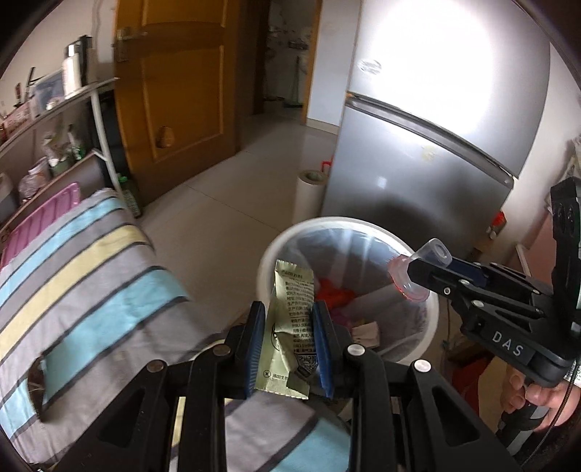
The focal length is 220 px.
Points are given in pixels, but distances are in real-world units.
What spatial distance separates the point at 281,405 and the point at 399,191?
1.786 feet

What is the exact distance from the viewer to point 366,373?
0.209ft

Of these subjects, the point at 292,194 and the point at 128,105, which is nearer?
the point at 128,105

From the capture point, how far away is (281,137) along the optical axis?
6.128ft

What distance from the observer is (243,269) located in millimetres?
852

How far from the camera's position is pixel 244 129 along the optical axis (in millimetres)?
1956

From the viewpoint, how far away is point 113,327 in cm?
15.1

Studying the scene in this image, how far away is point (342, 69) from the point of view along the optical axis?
1594 mm

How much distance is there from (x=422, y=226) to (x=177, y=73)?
125.4 centimetres

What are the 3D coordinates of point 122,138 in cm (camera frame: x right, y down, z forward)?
(-77.1, -52.4, 74.1)

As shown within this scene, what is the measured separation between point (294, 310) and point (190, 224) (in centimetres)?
98.9

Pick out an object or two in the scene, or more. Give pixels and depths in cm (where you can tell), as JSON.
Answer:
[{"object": "white trash bin", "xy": [432, 323], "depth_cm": 22.4}, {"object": "striped cloth", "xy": [84, 269]}, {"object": "cup", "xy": [402, 278], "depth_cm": 16.4}, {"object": "silver fridge", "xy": [429, 153], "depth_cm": 40.5}, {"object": "brown wrapper", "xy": [35, 378]}, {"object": "white roll", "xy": [309, 196], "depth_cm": 86.5}]

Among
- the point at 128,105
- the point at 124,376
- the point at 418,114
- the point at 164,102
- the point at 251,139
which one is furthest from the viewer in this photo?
the point at 251,139

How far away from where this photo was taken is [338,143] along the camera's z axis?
1.773ft

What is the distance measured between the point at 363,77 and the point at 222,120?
43.13 inches

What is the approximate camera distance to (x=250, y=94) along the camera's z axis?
7.167ft

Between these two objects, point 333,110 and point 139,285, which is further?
point 333,110

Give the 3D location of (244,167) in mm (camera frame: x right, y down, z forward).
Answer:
(-279, -548, 1399)
